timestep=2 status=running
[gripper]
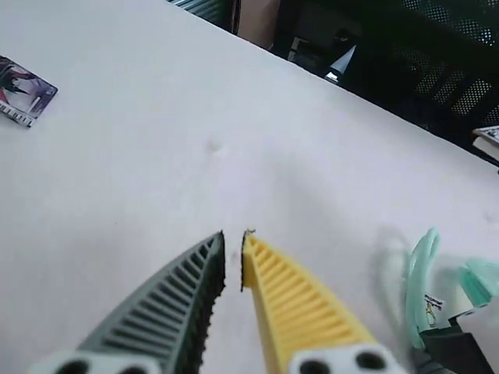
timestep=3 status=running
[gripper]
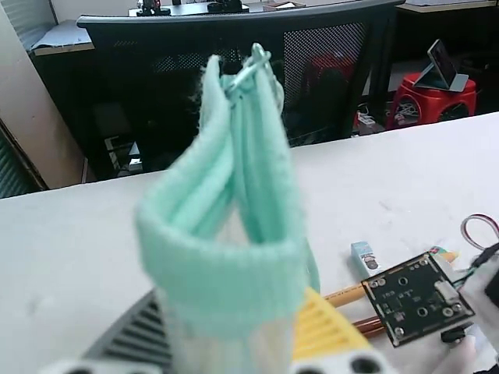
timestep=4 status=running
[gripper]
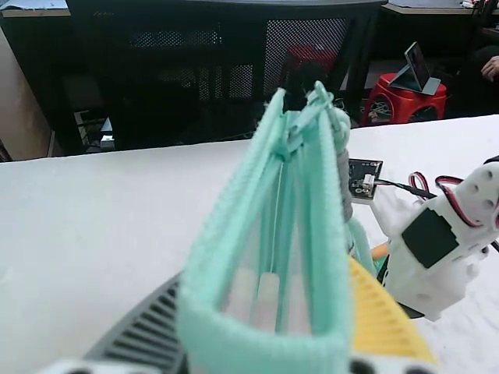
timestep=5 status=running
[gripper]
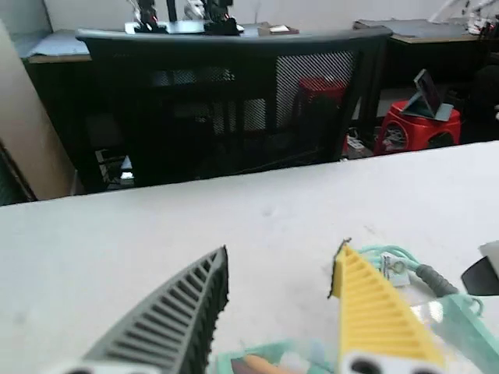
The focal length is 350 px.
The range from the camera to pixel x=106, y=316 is thirty-three centimetres.
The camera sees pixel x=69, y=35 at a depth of one hundred eighty-three centimetres.
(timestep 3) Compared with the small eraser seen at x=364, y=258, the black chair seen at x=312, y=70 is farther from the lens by twenty-nine centimetres.
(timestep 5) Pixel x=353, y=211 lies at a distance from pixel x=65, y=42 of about one hundred seventy centimetres.
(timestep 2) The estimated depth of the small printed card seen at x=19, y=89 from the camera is twenty-eight centimetres.
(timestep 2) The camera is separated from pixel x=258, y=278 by eleven centimetres.
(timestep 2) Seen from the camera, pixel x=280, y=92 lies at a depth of forty-three centimetres.
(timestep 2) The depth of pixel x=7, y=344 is seventeen centimetres.
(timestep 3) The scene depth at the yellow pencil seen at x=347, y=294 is thirty centimetres.
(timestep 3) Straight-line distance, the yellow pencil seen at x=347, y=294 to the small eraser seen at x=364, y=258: five centimetres.
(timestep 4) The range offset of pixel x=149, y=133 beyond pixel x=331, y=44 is ten centimetres.
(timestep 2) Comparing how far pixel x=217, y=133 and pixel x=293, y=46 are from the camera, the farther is pixel x=293, y=46.
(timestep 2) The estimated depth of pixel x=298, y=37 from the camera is one hundred fifty-eight centimetres.
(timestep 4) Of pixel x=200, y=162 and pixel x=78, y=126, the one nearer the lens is pixel x=200, y=162.
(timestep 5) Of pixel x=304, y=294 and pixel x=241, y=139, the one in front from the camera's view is pixel x=304, y=294.
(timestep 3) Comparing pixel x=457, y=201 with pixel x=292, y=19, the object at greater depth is pixel x=292, y=19.
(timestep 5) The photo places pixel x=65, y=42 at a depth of one hundred sixty-five centimetres.
